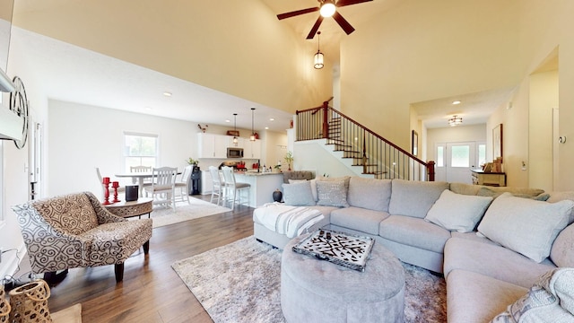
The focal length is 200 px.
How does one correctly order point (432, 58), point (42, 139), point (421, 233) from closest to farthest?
point (421, 233)
point (42, 139)
point (432, 58)

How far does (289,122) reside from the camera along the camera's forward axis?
7.08 meters

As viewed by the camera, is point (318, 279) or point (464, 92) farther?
point (464, 92)

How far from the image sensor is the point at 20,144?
2389 millimetres

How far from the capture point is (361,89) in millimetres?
5969

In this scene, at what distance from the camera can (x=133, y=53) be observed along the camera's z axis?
2.91m

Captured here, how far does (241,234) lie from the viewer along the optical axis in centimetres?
320

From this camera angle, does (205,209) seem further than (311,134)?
No

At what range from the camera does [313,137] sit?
262 inches

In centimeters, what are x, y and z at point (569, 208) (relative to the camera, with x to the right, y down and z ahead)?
(203, 34, 145)

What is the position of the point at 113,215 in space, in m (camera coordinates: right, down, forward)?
(-2.02, 0.63, 2.35)

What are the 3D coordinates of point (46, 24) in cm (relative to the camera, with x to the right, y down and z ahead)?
(-276, -157, 231)

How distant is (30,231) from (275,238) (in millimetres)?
2232

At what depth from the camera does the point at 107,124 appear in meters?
5.18

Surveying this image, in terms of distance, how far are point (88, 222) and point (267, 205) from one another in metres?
2.01

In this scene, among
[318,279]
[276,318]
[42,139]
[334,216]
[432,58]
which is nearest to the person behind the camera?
[318,279]

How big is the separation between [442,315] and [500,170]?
5086 mm

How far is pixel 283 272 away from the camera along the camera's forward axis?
1.48 meters

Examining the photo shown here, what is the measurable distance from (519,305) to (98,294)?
111 inches

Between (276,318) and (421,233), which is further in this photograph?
(421,233)

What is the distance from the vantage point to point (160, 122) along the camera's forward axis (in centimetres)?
616

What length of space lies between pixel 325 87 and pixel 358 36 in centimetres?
194

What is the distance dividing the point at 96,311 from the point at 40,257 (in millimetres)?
730
